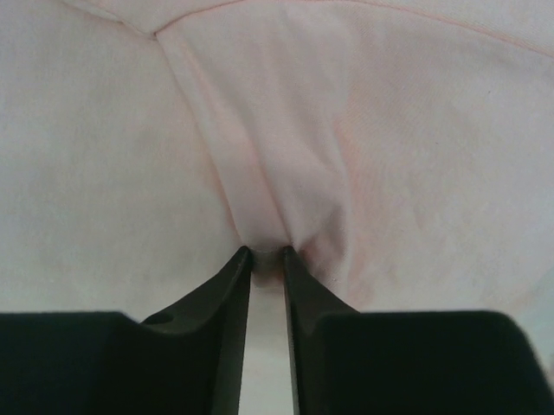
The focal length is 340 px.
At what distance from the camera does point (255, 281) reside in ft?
0.507

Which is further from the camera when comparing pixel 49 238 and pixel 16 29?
pixel 49 238

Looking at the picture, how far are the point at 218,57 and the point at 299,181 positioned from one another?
5.5 cm

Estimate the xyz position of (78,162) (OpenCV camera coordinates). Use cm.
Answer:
(-7.8, -1.8, 13.0)

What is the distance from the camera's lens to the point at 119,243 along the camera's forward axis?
0.475 ft

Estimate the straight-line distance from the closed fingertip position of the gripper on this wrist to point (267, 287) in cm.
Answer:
1.9

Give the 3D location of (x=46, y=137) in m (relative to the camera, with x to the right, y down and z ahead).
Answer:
(-0.087, -0.027, 0.126)

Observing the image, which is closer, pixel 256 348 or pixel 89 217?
pixel 89 217

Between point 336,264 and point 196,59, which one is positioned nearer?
point 196,59

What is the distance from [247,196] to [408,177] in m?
0.069

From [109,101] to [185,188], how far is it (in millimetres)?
42

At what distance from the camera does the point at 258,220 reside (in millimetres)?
144

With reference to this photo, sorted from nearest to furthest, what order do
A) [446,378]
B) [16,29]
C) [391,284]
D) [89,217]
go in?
[446,378], [16,29], [89,217], [391,284]

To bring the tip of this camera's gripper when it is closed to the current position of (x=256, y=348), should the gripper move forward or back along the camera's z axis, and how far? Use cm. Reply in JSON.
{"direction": "forward", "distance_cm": 2.6}

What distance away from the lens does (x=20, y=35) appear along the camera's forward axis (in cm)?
11.2

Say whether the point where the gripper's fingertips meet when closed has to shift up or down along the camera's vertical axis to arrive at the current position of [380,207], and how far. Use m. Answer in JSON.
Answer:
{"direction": "up", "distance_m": 0.020}

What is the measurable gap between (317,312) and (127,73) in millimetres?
104

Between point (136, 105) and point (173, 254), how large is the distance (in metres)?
0.064

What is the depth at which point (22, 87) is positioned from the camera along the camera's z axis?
0.118m

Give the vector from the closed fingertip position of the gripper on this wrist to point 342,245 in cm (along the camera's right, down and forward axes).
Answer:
(3.4, -0.3, 0.3)

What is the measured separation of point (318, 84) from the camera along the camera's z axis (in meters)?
0.126

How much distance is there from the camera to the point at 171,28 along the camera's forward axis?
0.376 feet

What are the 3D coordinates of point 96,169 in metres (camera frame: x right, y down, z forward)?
(-0.072, -0.015, 0.132)

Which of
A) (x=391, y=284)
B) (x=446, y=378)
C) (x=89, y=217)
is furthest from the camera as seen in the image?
(x=391, y=284)

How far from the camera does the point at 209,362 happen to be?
0.205ft

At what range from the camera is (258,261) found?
14.9 cm

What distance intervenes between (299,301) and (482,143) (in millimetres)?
111
